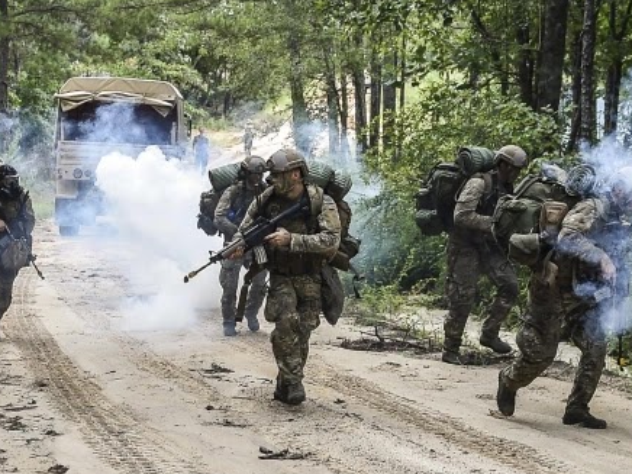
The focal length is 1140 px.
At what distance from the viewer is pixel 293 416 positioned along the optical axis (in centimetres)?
799

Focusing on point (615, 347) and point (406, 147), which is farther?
point (406, 147)

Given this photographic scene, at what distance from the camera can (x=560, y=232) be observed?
7.52 metres

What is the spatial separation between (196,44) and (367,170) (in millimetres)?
12680

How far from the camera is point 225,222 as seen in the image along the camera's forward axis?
466 inches

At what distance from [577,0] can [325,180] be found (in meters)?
10.6

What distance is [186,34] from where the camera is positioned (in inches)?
1200

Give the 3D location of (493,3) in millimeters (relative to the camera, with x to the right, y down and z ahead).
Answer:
(3021, -3971, 19319)

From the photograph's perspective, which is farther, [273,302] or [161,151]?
[161,151]

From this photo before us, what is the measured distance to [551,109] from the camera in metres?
15.5

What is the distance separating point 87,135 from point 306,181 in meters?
16.4

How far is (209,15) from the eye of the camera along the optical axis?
2809 centimetres

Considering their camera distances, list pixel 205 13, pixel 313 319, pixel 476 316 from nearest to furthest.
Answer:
pixel 313 319 → pixel 476 316 → pixel 205 13

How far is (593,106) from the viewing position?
14063 millimetres

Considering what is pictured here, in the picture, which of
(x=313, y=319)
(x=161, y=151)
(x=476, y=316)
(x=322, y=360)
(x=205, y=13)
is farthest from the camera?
(x=205, y=13)

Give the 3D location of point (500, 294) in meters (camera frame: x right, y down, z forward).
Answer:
(1.69, 0.53, 10.37)

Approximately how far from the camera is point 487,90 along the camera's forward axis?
1638 cm

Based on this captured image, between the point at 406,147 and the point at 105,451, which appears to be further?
the point at 406,147

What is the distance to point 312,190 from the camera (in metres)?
8.27

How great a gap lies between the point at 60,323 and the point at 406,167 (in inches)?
217

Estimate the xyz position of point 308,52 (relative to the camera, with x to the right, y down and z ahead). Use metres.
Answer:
(-0.17, -4.09, 25.44)

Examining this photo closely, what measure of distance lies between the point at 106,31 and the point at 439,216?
839 inches

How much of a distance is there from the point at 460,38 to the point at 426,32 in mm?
1164
